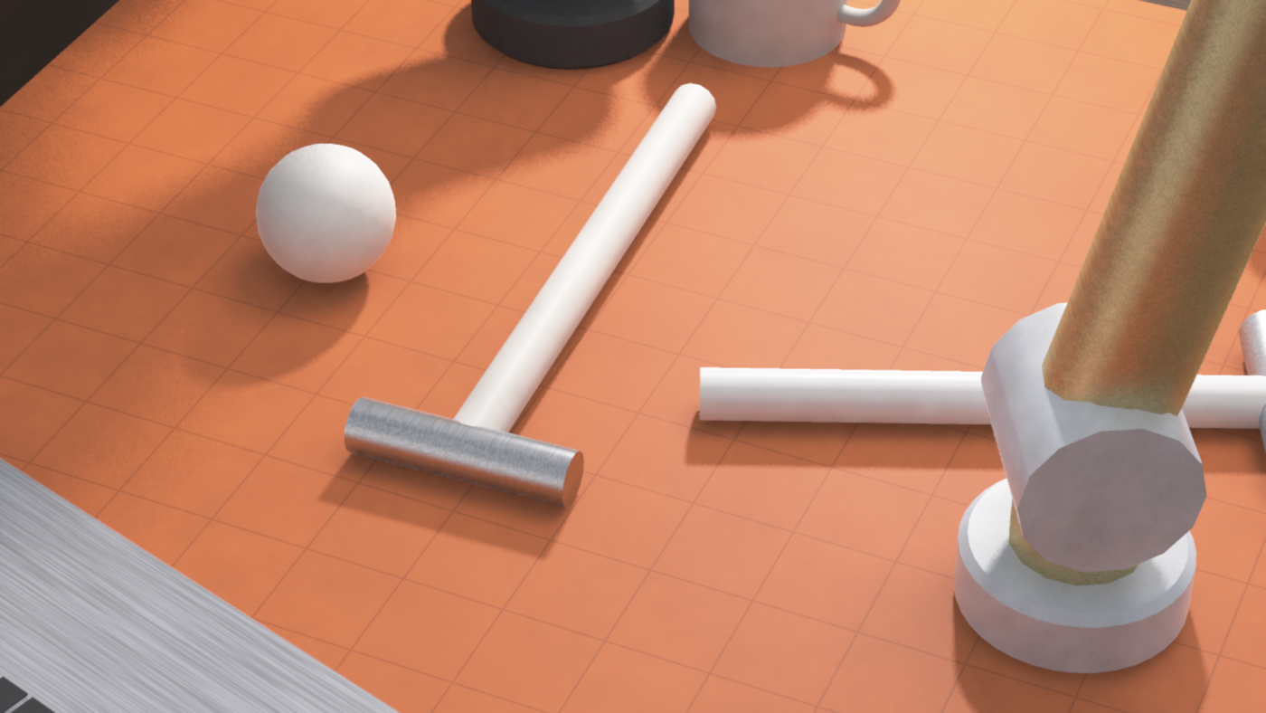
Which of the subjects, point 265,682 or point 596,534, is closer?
point 265,682

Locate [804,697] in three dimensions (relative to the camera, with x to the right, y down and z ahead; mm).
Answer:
(73, 146, 1203)

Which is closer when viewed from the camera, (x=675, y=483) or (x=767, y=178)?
(x=675, y=483)

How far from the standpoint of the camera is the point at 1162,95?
1086 mm

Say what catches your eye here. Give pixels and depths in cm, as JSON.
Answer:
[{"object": "hammer", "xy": [537, 340], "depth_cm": 135.8}]

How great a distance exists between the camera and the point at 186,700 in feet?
3.890

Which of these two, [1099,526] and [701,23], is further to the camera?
[701,23]

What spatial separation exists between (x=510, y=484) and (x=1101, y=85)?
47.6 centimetres

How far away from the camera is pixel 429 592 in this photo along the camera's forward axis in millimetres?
1255

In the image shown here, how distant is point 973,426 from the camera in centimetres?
134.4

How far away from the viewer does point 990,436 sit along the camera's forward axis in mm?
1338

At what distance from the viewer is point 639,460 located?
1.325 meters

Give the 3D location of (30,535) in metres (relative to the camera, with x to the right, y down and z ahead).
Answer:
(-0.271, 0.080, 1.267)

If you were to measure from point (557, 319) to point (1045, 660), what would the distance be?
308mm

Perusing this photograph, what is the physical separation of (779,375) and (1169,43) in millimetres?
410

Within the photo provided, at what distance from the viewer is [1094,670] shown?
1.207 metres

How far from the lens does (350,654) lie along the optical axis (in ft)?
4.016

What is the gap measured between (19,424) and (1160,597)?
1.783ft
